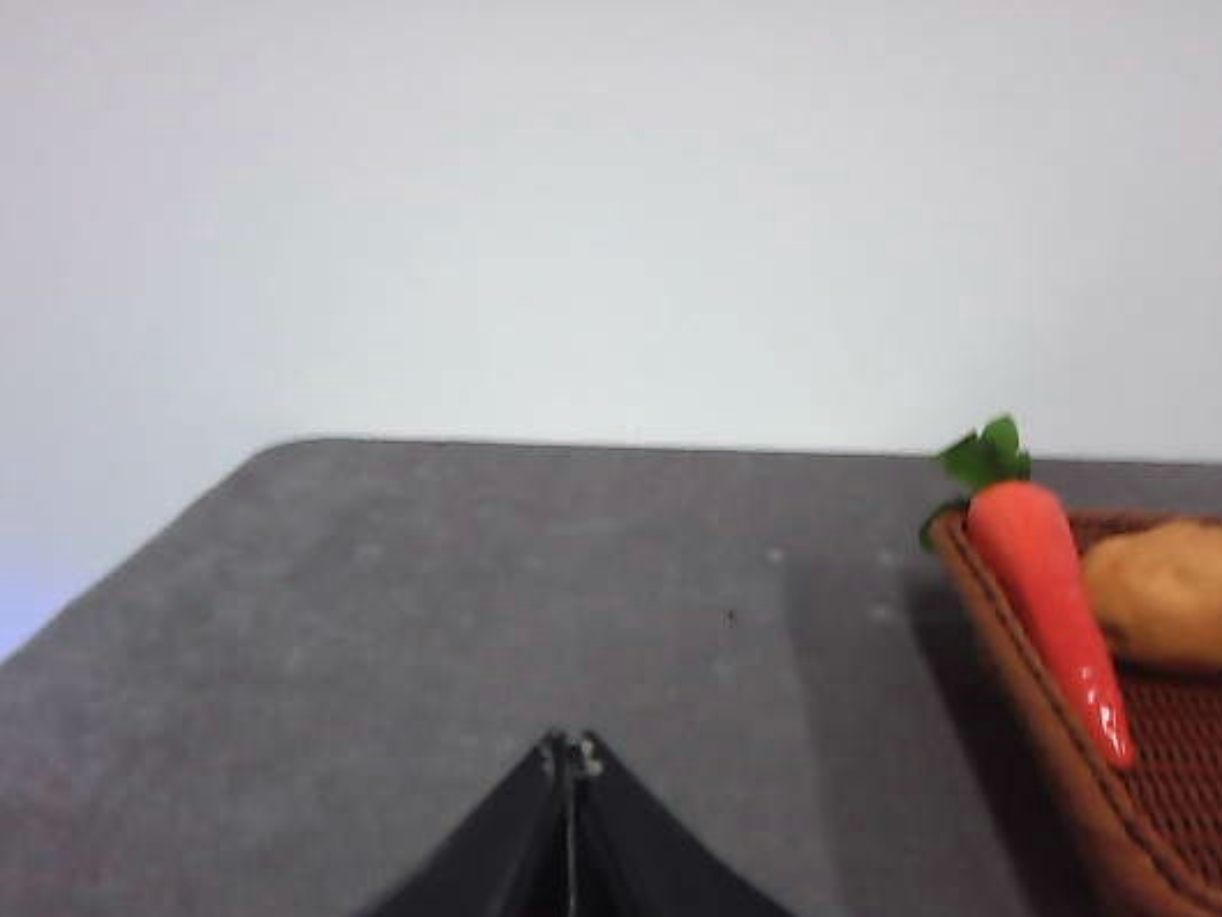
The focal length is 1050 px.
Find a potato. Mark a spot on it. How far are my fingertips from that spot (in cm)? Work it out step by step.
Where the fingertips would meet: pixel (569, 768), depth ≈ 13.3 cm
Potato: pixel (1186, 594), depth ≈ 42.8 cm
Ahead = object depth - fingertip depth = 42.8 - 13.3 = 29.5 cm
Right of the fingertips ≈ 25.0 cm
Down from the fingertips ≈ -1.1 cm
Distance = sqrt(ahead^2 + right^2 + down^2) = sqrt(29.5^2 + 25.0^2 + (-1.1)^2) = 38.7 cm
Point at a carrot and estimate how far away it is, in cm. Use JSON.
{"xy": [1017, 518], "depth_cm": 45.5}
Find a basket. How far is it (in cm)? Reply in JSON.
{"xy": [1156, 860], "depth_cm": 27.1}
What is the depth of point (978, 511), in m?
0.473
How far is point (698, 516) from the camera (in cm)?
65.6
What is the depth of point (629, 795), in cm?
11.1
